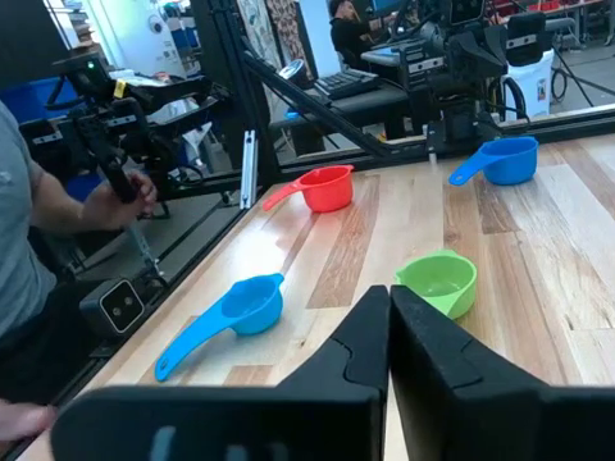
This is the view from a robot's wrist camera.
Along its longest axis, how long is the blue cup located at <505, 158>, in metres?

That's around 0.097 metres.

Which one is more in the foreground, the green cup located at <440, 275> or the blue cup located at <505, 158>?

It's the green cup.

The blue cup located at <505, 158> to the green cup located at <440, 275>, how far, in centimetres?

Somewhere around 24.8 centimetres.

